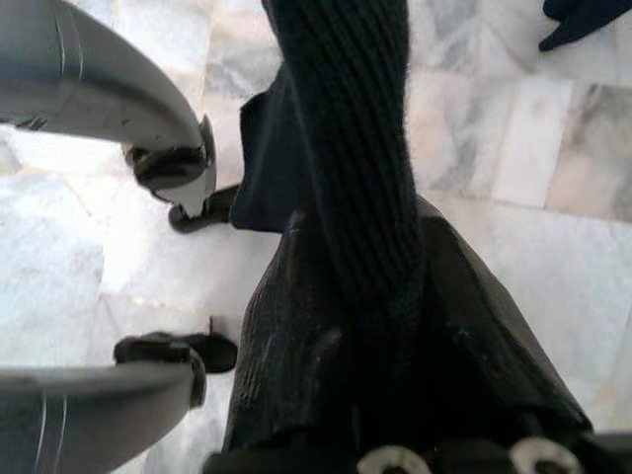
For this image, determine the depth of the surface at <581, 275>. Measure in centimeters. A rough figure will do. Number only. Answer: 78
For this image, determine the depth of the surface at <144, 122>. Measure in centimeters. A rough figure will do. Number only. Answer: 36
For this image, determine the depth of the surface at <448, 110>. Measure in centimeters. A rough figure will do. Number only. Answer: 85
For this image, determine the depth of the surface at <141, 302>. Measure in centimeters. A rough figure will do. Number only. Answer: 77
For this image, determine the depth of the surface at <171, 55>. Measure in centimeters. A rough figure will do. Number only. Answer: 86
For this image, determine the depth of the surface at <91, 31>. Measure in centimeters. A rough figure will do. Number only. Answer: 29
